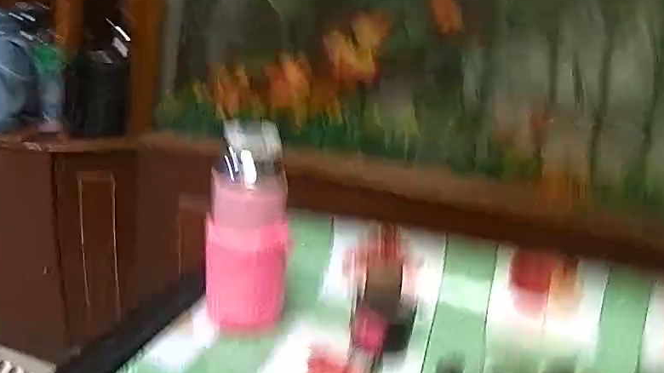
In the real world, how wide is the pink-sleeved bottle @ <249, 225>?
7.3cm
